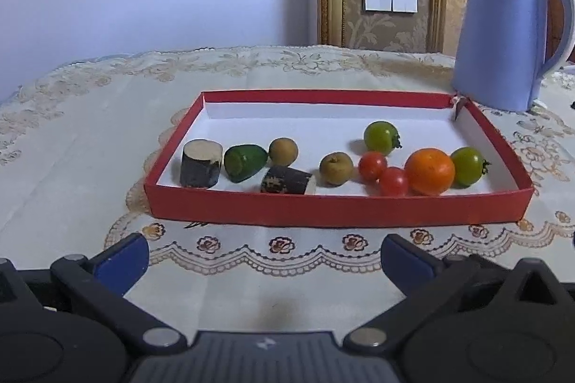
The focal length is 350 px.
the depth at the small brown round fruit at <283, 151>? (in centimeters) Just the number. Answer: 31.0
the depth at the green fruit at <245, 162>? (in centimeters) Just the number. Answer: 30.1
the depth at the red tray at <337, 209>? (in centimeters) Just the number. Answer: 24.1
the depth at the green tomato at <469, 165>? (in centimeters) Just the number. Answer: 27.2
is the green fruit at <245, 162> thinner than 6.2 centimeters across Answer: yep
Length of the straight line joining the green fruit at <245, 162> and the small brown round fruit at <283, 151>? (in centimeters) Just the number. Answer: 3.5
